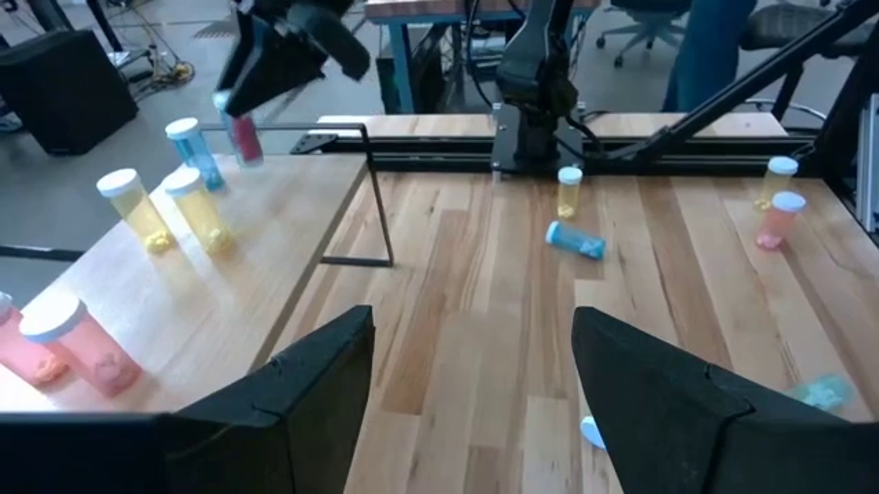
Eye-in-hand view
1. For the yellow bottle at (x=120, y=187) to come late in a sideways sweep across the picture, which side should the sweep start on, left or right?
Right.
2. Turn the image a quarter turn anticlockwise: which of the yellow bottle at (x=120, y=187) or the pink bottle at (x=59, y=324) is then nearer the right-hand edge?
The pink bottle.
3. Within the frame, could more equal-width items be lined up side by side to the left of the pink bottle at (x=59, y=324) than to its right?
No.
